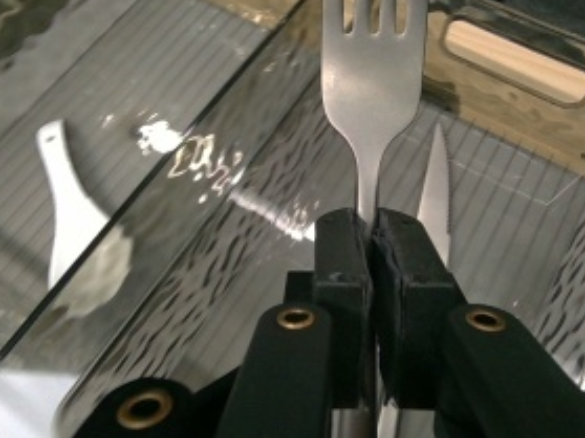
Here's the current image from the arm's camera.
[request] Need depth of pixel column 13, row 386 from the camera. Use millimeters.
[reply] 242 millimeters
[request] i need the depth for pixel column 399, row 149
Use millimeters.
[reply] 273 millimeters
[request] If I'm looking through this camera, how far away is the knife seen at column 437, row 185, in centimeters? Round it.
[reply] 26 centimeters
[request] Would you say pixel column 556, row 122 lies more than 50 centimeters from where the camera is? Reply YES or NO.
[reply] NO
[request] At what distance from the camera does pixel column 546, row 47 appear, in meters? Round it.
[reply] 0.22 meters
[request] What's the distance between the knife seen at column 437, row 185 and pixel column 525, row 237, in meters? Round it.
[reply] 0.06 meters
